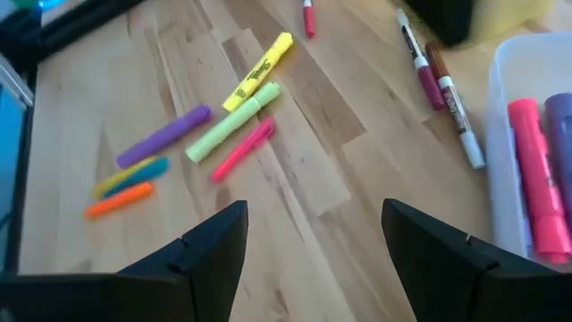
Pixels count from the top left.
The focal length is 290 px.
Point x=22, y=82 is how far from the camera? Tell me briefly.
Roughly 47.1 centimetres from the viewpoint.
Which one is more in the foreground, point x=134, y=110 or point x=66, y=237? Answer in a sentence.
The closer one is point x=66, y=237.
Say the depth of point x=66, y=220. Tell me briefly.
About 33.2 centimetres.
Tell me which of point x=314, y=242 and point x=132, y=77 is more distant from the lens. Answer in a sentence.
Point x=132, y=77 is further away.
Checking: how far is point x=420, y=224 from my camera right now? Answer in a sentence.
I'd estimate 8.2 centimetres.
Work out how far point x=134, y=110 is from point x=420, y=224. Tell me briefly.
Straight line: 39.8 centimetres.
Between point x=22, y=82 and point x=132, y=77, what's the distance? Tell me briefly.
~21.7 centimetres
